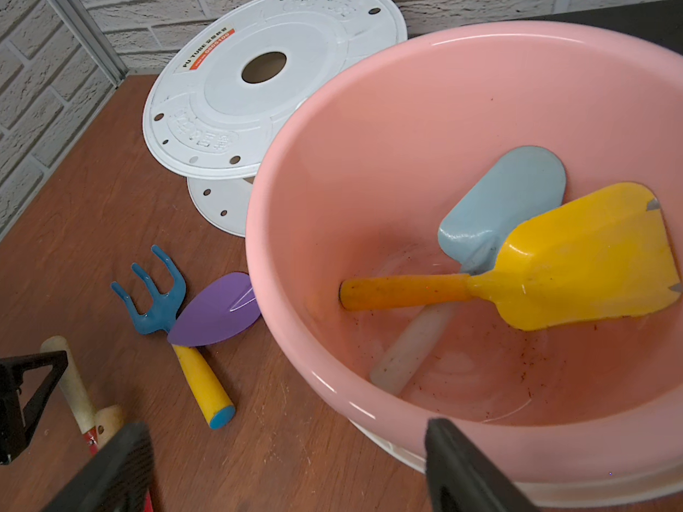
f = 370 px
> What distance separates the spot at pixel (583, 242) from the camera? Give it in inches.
I'd say 8.4in.
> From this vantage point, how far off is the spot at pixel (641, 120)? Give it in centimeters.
Roughly 19.9cm.
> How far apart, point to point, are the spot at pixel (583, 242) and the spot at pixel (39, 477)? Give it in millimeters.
About 481mm, straight-line.
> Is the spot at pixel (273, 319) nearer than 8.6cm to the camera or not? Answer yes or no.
no
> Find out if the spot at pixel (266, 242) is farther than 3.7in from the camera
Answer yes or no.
yes
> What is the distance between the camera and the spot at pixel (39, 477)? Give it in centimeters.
Looks like 32.9cm.
